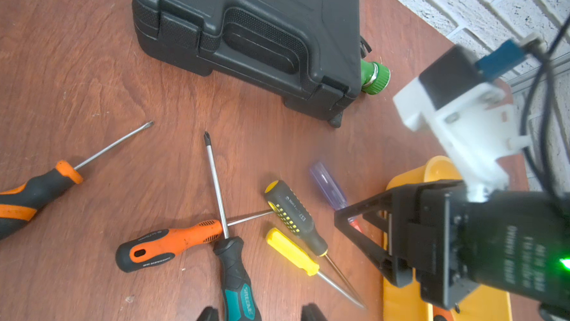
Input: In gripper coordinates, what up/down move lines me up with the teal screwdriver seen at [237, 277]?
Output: Down: 63 mm
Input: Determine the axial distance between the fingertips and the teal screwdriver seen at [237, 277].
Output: About 75 mm
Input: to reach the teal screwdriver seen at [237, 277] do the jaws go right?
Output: Nope
